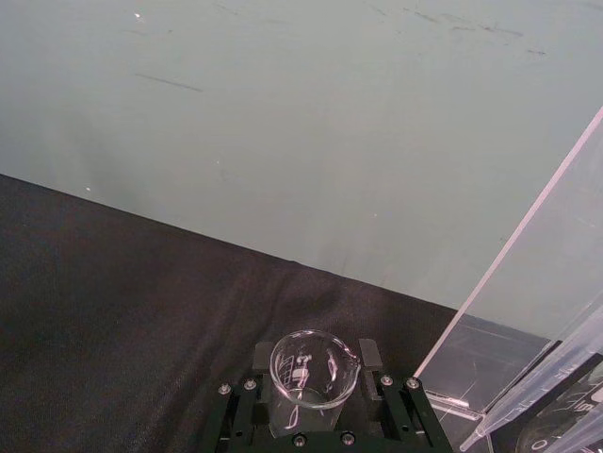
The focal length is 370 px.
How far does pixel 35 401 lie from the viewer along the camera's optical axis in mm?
177

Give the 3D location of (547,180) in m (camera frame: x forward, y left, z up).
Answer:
(0.543, -0.366, 0.069)

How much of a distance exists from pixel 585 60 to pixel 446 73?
15.9 centimetres

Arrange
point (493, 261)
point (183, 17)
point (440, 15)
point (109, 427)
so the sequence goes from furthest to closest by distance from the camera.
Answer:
point (493, 261), point (183, 17), point (440, 15), point (109, 427)

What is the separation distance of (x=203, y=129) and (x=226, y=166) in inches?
2.97

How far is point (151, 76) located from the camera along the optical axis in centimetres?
60.8

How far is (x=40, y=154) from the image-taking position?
2.496 feet

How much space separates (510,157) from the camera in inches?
21.22

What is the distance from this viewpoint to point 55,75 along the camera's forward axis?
25.30 inches

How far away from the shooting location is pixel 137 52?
589mm

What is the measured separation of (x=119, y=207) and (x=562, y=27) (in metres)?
0.81

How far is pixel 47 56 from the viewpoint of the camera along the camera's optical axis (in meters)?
0.62

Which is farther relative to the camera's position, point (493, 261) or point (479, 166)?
point (493, 261)

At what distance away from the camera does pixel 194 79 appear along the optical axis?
595 mm

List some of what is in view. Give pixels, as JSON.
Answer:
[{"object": "small beaker", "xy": [313, 373]}]

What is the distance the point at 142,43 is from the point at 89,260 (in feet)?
1.53

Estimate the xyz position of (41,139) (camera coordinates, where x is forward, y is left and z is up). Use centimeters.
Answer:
(73.3, 51.4, 17.6)

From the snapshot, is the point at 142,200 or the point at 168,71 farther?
the point at 142,200
